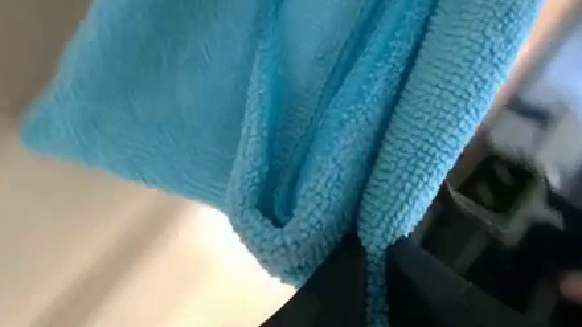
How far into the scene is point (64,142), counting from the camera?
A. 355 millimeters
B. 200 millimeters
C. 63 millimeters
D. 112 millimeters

D. 112 millimeters

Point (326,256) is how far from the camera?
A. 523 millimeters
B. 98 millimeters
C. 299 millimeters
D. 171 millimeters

B. 98 millimeters

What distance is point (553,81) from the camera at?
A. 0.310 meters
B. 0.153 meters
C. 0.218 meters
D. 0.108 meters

A. 0.310 meters

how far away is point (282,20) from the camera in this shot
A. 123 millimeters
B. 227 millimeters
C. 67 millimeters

A. 123 millimeters

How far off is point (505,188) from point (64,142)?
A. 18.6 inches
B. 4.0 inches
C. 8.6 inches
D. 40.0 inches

C. 8.6 inches

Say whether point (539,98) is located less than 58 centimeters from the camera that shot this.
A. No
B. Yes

B. Yes

